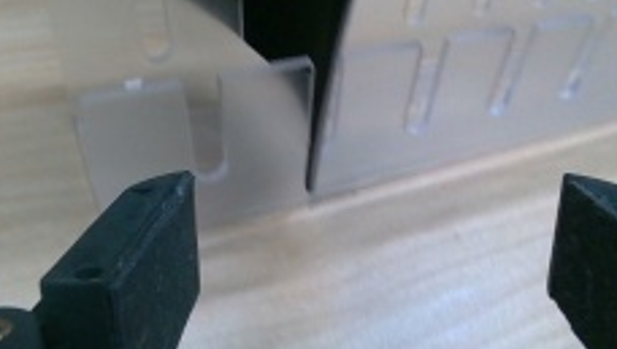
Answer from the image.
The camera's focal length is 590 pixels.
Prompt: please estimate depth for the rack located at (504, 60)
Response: 212 mm.

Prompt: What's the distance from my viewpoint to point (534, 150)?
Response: 261 mm.

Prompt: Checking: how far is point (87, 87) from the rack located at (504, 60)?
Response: 152 mm.

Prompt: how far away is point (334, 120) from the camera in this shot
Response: 197 mm.

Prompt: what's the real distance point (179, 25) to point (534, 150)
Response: 161 mm.

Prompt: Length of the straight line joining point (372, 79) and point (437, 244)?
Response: 69 mm.

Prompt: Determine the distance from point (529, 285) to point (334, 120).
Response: 93 mm.

